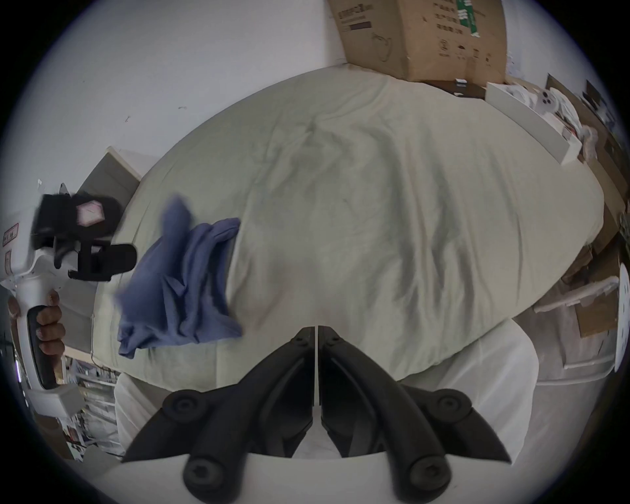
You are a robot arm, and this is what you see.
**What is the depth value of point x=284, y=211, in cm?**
22.8 cm

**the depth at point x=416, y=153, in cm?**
21.2 cm

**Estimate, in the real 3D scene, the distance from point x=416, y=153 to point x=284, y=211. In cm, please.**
19.9 cm

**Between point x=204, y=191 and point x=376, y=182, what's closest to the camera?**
Point x=376, y=182

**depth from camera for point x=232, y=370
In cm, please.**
15.9 cm

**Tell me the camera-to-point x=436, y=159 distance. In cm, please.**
19.9 cm

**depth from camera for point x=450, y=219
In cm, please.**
16.0 cm

